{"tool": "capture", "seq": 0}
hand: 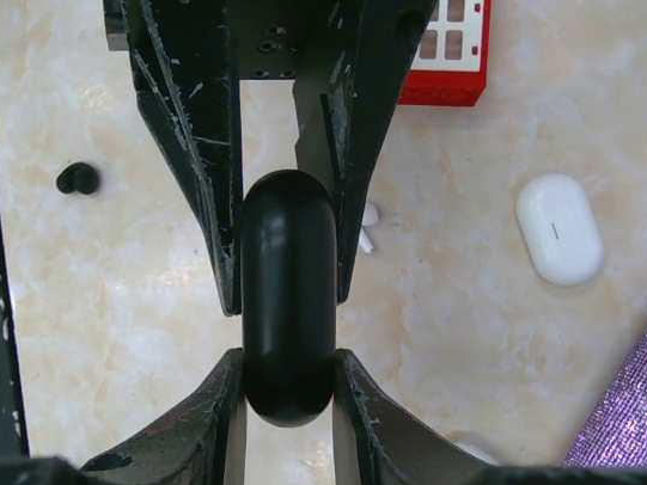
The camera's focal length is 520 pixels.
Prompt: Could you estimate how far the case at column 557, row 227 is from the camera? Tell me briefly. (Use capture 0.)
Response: Close to 0.295 meters.

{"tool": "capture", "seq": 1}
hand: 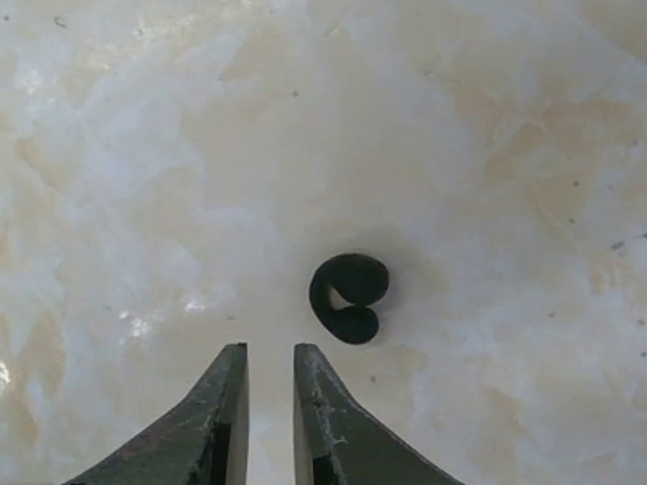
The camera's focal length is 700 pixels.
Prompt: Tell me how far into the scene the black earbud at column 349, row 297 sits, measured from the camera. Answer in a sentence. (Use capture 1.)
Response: That's 0.201 meters.

